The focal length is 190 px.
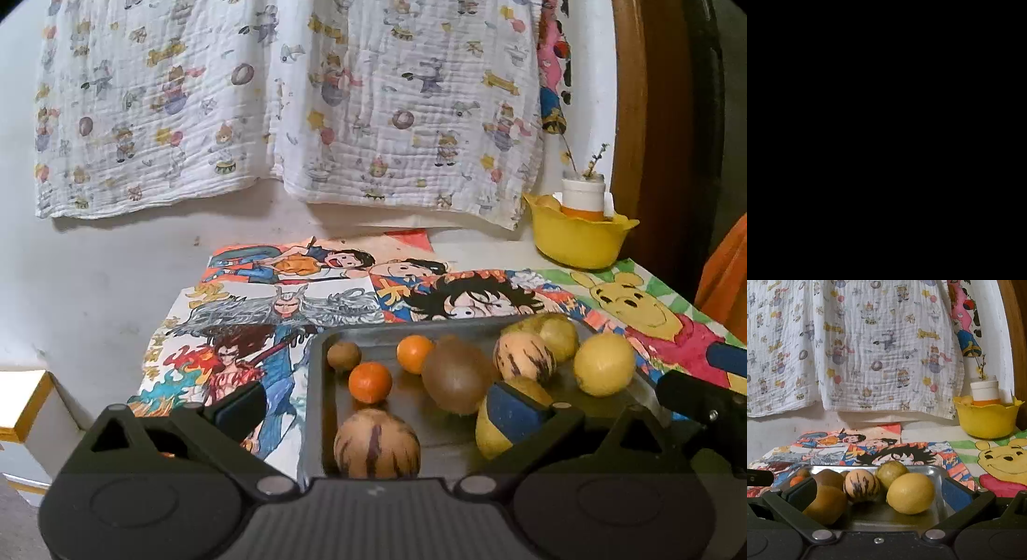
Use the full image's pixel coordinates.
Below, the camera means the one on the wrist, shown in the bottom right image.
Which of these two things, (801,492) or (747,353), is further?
(747,353)

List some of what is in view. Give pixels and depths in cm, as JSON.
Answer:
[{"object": "lemon", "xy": [910, 493], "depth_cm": 22.2}]

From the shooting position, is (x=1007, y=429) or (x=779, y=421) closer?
(x=1007, y=429)

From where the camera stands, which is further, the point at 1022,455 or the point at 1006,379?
the point at 1006,379

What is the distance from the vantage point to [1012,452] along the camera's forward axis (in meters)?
0.37

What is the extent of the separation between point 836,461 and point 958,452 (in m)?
0.29

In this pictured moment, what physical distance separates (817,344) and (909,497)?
543mm

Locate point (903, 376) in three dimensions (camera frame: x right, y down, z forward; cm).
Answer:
(5.2, -13.6, 59.6)

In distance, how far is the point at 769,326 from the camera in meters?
0.60

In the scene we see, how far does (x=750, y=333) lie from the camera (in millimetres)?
612

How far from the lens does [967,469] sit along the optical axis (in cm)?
32.8

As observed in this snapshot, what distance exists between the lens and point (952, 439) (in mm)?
507

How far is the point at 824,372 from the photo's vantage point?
1.866 ft

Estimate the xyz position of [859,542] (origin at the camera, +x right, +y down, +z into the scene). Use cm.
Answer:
(-0.8, 3.7, 5.0)

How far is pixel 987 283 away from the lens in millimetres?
500

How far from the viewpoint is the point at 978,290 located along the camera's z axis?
515mm

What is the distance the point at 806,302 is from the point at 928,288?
423 millimetres

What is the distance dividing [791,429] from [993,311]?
88.7cm
